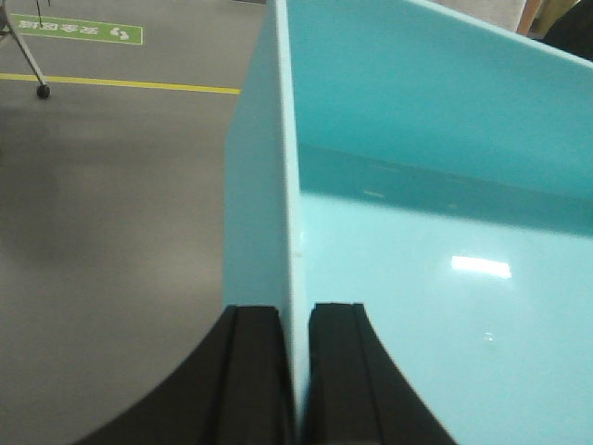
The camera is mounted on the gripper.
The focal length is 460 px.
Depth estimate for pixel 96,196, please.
182.5 cm
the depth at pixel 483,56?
26.1 cm
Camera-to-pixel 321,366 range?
9.0 cm
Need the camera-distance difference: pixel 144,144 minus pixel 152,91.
-50.1 cm
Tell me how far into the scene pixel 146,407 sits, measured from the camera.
7.4 cm
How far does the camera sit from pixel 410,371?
23.1 cm
